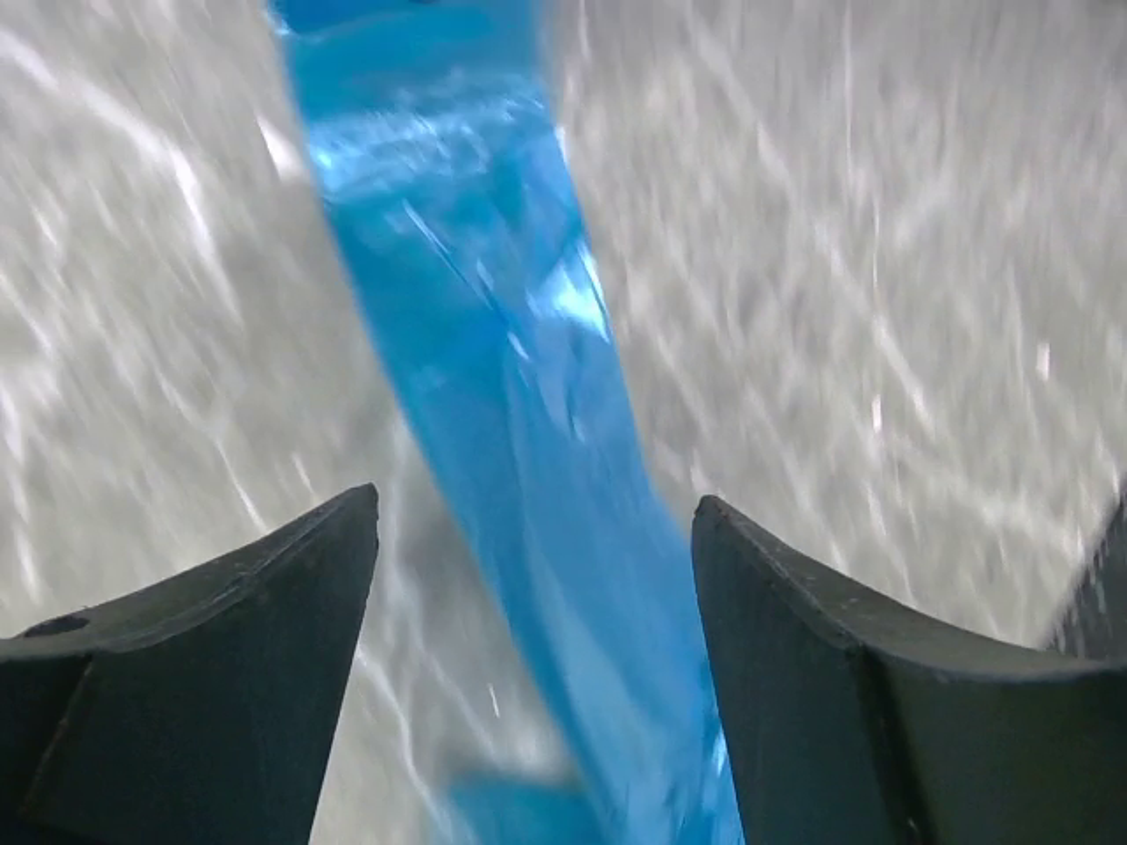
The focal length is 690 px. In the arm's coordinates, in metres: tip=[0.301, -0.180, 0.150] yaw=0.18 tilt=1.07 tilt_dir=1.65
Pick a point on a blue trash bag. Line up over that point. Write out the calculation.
Blue trash bag: at (451, 206)
Spot straight below the gripper: (485, 528)
Gap right in the image: about -0.020 m
Gap up in the image: about 0.141 m
Image right, in the arm's axes = (cos(yaw), sin(yaw)) = (cos(0.18), sin(0.18)) = (0.984, 0.179)
Image up, in the arm's axes = (-sin(yaw), cos(yaw)) = (-0.179, 0.984)
Move = gap right * image right + gap up * image up = -0.020 * (0.984, 0.179) + 0.141 * (-0.179, 0.984) = (-0.045, 0.135) m
New position = tip + move = (0.301, -0.180) + (-0.045, 0.135) = (0.256, -0.045) m
Length of the move = sqrt((-0.045)^2 + 0.135^2) = 0.142 m
Lined up before moving (within 0.02 m)? 0.142 >= 0.02, so no
